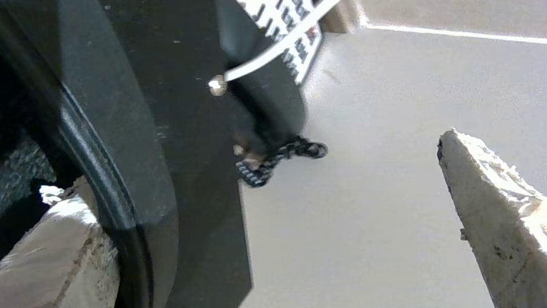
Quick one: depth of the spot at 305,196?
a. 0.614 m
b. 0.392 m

b.

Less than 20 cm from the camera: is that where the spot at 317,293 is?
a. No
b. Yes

a.

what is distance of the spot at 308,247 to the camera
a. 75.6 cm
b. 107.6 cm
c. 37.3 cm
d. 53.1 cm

c.

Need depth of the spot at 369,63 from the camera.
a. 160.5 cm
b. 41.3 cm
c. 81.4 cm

b.

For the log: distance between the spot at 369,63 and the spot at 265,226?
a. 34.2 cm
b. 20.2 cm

b.

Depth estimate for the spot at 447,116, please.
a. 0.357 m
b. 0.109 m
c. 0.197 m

a.

